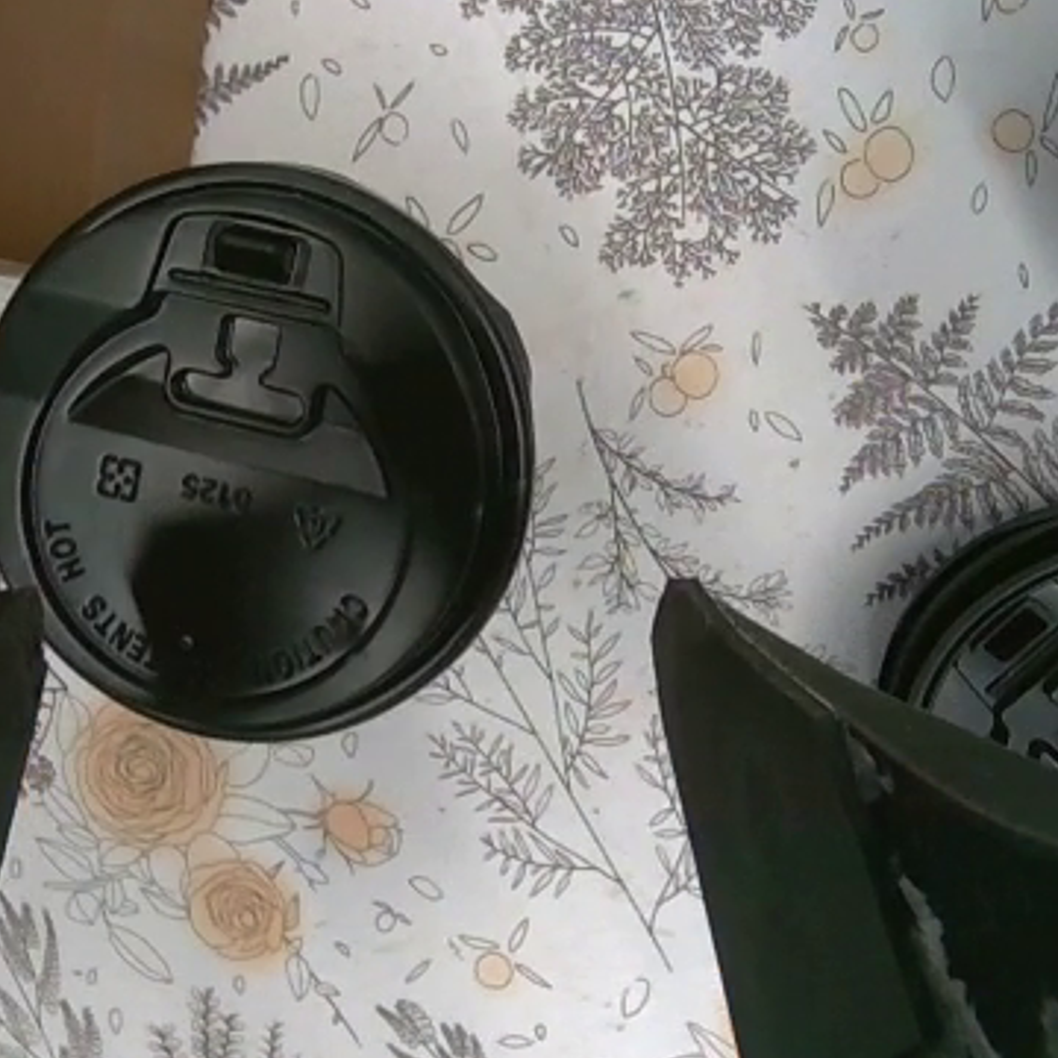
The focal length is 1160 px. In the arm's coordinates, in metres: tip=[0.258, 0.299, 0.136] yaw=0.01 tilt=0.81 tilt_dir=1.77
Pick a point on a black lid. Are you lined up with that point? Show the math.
Black lid: at (257, 427)
Going straight down, the gripper lands at: (376, 590)
Offset right in the image ≈ -0.018 m
Offset up in the image ≈ 0.023 m
Image right, in the arm's axes = (cos(yaw), sin(yaw)) = (cos(0.01), sin(0.01)) = (1.000, 0.010)
Image up, in the arm's axes = (-sin(yaw), cos(yaw)) = (-0.010, 1.000)
Move = offset right × image right + offset up × image up = -0.018 × (1.000, 0.010) + 0.023 × (-0.010, 1.000) = (-0.018, 0.023) m
Target = tip + move = (0.258, 0.299) + (-0.018, 0.023) = (0.240, 0.322) m
Length of the move = √((-0.018)² + 0.023²) = 0.029 m
Lined up (within 0.02 m)? 0.029 ≥ 0.02, so no
